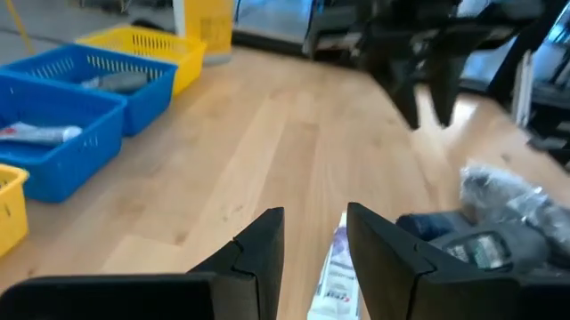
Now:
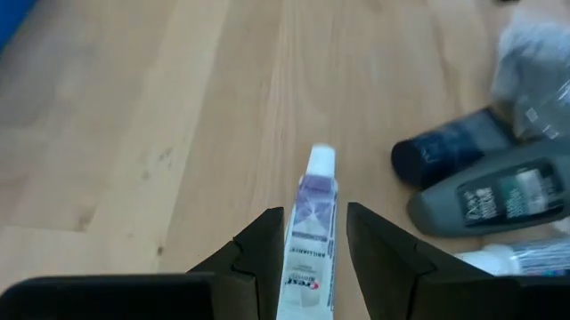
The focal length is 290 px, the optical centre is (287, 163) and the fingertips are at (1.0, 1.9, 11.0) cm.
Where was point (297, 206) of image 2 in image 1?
[334, 245]
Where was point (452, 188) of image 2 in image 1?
[439, 245]
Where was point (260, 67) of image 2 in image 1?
[303, 168]
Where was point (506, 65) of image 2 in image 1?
[467, 185]
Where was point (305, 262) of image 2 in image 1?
[340, 282]
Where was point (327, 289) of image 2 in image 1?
[355, 303]
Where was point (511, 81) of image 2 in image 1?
[471, 193]
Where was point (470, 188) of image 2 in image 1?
[450, 245]
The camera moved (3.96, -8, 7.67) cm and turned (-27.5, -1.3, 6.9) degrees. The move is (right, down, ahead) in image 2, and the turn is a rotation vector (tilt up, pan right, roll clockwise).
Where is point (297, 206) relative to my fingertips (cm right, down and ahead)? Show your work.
In image 1: (334, 245)
Lens distortion: small
Corrected for the turn = (334, 245) rotated by (27.5, 1.3, -6.9) degrees = (341, 97)
Parallax in y = 97 - 206 = -109 px
Pixels from centre = 97 - 163 = -66 px
Depth = (focal length * move down - pixels from centre * move ahead) / parallax = (290 * (-8) - (-66) * 7.67) / (-109) = (-2320 - (-506.22)) / (-109) = -1813.78 / (-109) = 16.6 cm
Right of the camera = (x - centre x) * depth / focal length = (297 - 287) * 16.6 / 290 = 0.6 cm
Down from the camera = (y - centre y) * depth / focal length = (206 - 163) * 16.6 / 290 = 2.5 cm
From the fingertips = (right, down, depth) - fingertips = (0.6, 2.5, 16.6) - (1.0, 1.9, 11.0) = (-0.4, 0.6, 5.6) cm
Between the fingers? no
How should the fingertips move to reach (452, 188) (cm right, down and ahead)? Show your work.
In image 1: (439, 245)
Lens distortion: small
Corrected for the turn = (439, 245) rotated by (27.5, 1.3, -6.9) degrees = (447, 84)
Parallax in y = 84 - 188 = -104 px
Pixels from centre = 84 - 163 = -79 px
Depth = (focal length * move down - pixels from centre * move ahead) / parallax = (290 * (-8) - (-79) * 7.67) / (-104) = (-2320 - (-605.93)) / (-104) = -1714.07 / (-104) = 16.5 cm
Right of the camera ~ 9.6 cm
Down from the camera ~ 1.4 cm
From the fingertips = (right, down, depth) - fingertips = (9.6, 1.4, 16.5) - (1.0, 1.9, 11.0) = (8.6, -0.5, 5.5) cm
Between the fingers? no
